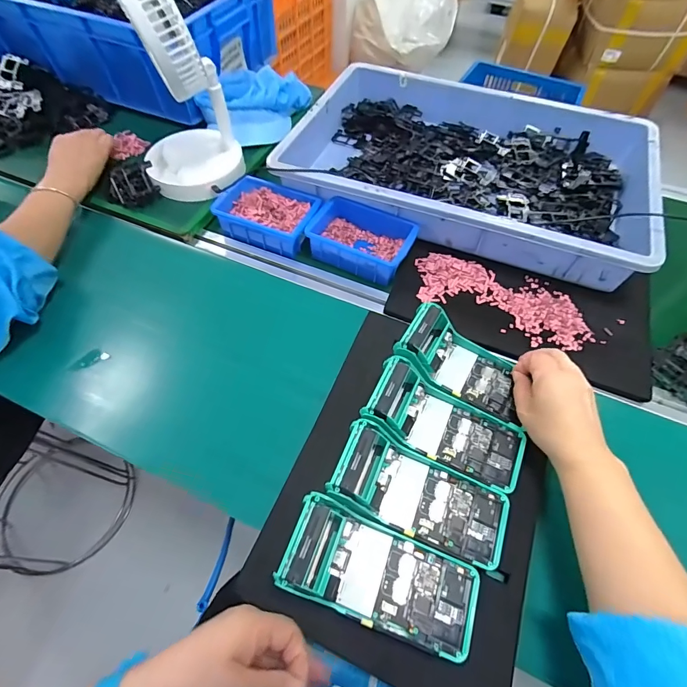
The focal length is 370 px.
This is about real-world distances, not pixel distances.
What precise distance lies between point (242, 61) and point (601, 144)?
2.271 ft

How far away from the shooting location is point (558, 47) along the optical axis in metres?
1.67

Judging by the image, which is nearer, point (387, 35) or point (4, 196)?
point (4, 196)

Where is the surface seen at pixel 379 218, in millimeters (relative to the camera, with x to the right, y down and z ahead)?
(56, -195, 582)

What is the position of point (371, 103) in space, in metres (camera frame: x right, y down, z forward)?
(0.054, -0.457, 0.714)

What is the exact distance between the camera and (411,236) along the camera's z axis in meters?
0.53

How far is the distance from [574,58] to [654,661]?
227.7cm

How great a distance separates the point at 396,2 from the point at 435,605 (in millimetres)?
1533

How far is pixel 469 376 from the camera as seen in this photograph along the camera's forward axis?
0.45 meters

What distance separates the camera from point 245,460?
79.3cm

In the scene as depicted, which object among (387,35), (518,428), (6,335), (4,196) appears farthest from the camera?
(387,35)

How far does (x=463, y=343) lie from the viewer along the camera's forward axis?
1.525ft

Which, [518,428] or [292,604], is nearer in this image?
[292,604]

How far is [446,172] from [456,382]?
15.43 inches

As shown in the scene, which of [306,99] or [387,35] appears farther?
[387,35]

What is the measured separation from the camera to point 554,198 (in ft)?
2.00

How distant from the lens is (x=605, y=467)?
0.34m

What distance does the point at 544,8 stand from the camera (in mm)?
1633

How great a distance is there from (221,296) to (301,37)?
3.212 feet

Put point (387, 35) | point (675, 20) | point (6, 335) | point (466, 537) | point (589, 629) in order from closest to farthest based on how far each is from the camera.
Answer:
point (589, 629) < point (466, 537) < point (6, 335) < point (387, 35) < point (675, 20)

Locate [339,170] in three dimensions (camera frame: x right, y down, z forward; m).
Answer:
(-0.007, -0.299, 0.645)

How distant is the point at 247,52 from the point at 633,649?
995 mm

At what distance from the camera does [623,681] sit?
0.25 m
